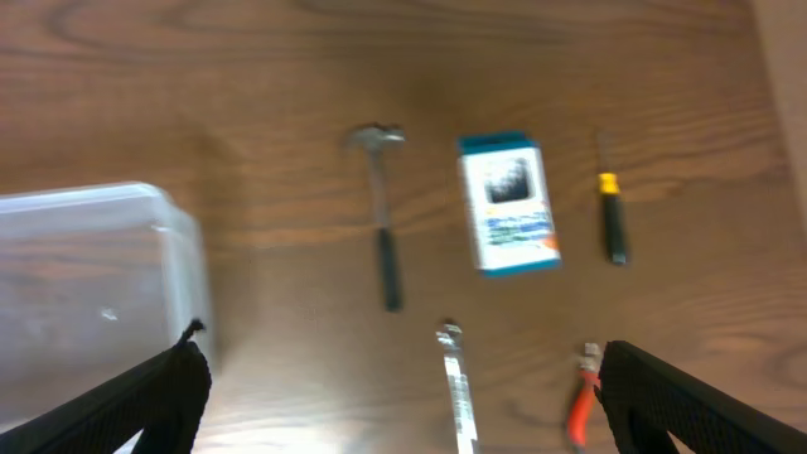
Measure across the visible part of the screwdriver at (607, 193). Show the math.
True size ≈ 14.9 cm
Opposite edges: (599, 131), (618, 264)
Apparent size = √((618 - 599)² + (264 - 131)²) = 134 px
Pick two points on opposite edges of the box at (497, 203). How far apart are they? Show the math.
True size ≈ 8.4 cm
Opposite edges: (468, 209), (548, 195)
Apparent size = √((548 - 468)² + (209 - 195)²) = 81 px
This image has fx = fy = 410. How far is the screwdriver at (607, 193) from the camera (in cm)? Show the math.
Distance = focal length × true size / apparent size = 410 × 14.9 / 134 = 45.6 cm
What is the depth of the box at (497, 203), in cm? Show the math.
Distance = focal length × true size / apparent size = 410 × 8.4 / 81 = 42.5 cm
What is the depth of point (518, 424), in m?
0.41
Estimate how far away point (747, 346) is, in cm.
45.2
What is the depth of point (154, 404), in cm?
7.5
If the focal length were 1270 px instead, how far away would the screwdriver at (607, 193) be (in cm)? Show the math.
Distance = focal length × true size / apparent size = 1270 × 14.9 / 134 = 141.2 cm
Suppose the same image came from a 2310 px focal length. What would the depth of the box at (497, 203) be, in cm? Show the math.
Distance = focal length × true size / apparent size = 2310 × 8.4 / 81 = 239.6 cm
